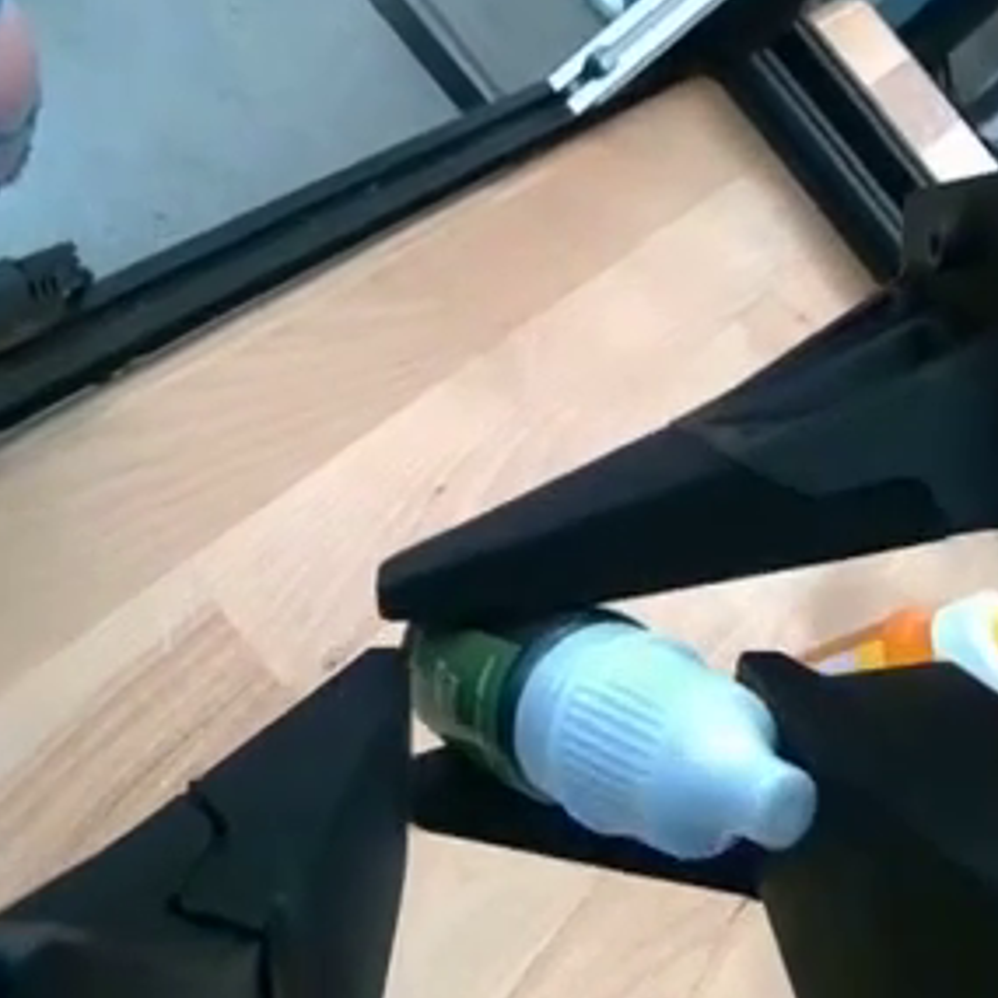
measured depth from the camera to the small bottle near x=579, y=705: 0.094 m
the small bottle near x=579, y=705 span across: 0.016 m
